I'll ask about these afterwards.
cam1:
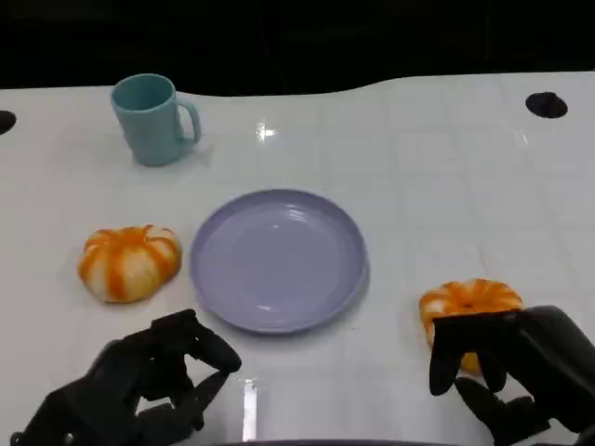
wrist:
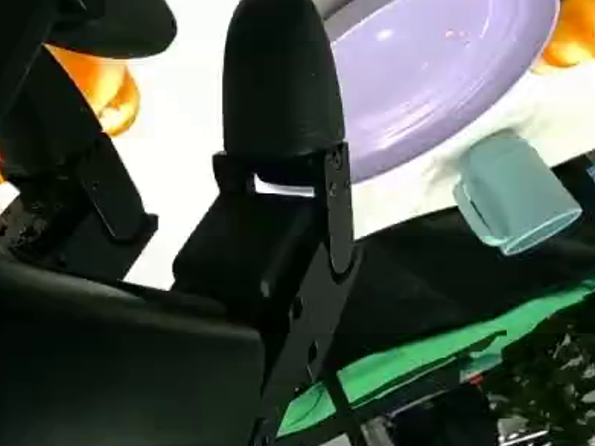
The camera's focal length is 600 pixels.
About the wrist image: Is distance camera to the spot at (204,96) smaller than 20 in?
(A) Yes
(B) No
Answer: A
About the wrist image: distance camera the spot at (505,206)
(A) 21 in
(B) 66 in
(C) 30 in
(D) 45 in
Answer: A
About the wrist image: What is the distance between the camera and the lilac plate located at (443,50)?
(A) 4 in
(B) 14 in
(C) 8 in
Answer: B
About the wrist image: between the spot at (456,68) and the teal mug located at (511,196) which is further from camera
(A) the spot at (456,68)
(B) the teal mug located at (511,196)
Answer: B
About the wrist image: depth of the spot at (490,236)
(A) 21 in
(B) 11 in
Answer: A
